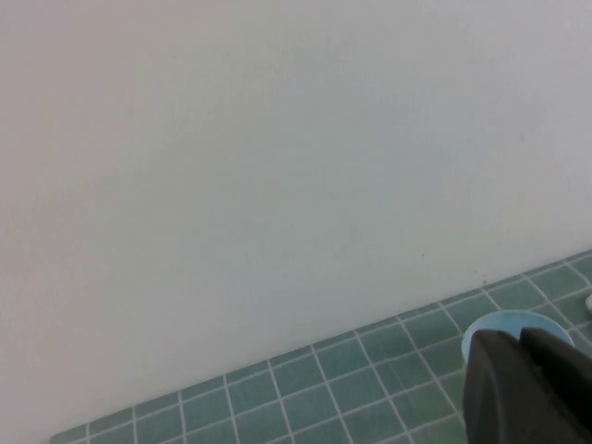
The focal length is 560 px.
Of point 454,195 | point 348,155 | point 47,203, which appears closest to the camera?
point 47,203

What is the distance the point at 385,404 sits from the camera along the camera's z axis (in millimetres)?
541

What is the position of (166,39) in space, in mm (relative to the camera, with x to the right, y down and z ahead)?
(-94, -135, 406)

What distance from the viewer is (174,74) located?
42.2 centimetres

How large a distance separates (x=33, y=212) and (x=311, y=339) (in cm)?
31.4

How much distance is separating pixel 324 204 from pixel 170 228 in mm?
142

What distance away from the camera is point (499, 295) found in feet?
2.055

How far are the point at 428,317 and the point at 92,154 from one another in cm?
38.6

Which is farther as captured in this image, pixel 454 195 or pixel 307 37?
pixel 454 195

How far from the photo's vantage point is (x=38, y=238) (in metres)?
0.472

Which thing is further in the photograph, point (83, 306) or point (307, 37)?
point (83, 306)

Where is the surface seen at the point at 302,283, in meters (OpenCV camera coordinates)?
(0.005, 0.057, 0.575)

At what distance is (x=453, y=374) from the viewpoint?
55.3cm

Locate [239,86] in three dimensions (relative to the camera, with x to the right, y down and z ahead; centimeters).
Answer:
(-4.6, -11.1, 44.1)

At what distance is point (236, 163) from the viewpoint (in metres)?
0.479

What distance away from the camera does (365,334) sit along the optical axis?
2.039 feet

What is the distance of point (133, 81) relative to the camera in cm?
41.8

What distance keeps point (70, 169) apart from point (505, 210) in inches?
16.60

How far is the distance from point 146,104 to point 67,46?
0.066 metres

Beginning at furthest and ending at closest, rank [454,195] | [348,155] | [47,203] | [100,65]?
1. [454,195]
2. [348,155]
3. [47,203]
4. [100,65]

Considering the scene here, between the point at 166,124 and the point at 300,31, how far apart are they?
125 mm

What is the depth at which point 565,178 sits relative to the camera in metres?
0.585

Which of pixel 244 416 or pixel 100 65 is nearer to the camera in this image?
pixel 100 65
